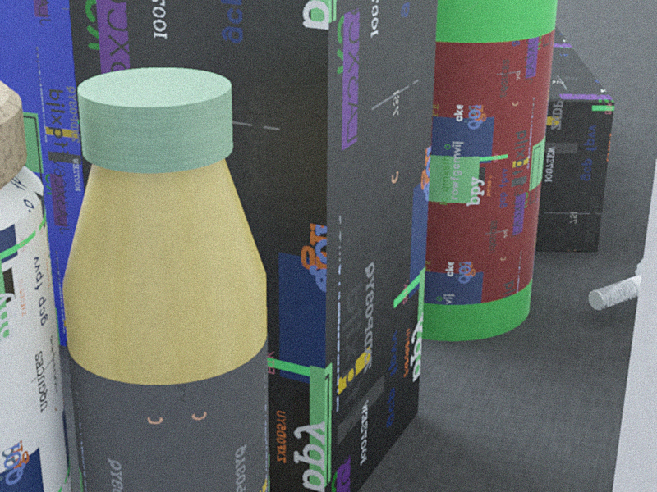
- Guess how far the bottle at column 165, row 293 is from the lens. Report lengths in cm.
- 21.5 centimetres
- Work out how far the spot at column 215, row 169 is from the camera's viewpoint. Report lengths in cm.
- 21.9 centimetres
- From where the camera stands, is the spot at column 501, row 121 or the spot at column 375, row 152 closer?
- the spot at column 375, row 152
